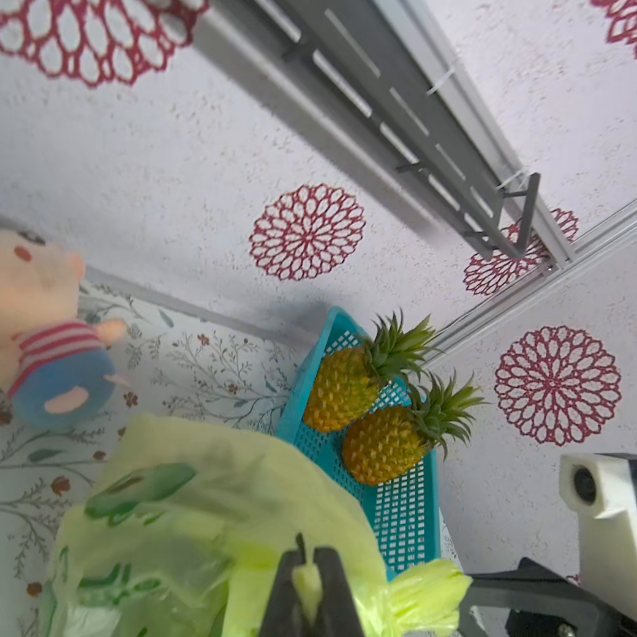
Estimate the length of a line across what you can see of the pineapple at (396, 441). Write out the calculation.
True span ≈ 22.2 cm
Edges: (349, 472), (477, 390)
Span in the image = √((477 − 349)² + (472 − 390)²) = 152 px
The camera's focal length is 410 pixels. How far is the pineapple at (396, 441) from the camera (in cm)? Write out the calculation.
Distance from the camera = focal length × true span ÷ span in the image = 410 × 22.2 ÷ 152 = 59.9 cm
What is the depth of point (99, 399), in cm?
35.2
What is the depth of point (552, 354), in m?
0.776
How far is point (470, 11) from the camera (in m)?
0.393
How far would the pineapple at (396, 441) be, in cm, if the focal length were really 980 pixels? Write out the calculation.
Distance from the camera = focal length × true span ÷ span in the image = 980 × 22.2 ÷ 152 = 143.1 cm
